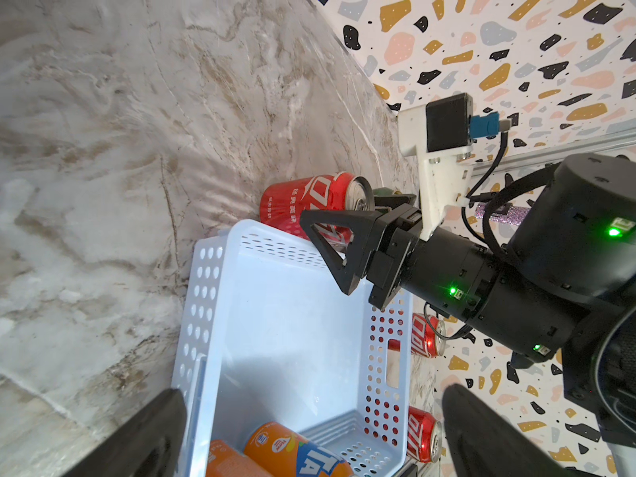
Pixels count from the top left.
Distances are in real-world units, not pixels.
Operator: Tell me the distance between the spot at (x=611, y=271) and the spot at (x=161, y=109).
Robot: About 31.1 centimeters
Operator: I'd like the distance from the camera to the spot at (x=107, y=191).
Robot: About 19.5 centimeters
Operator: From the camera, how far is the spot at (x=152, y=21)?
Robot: About 22.7 centimeters
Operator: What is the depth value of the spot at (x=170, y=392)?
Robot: About 8.7 centimeters
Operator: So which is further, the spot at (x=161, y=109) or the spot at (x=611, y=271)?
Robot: The spot at (x=161, y=109)
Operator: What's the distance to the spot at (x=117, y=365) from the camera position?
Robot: About 19.3 centimeters
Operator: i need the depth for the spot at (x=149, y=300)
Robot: About 21.2 centimeters
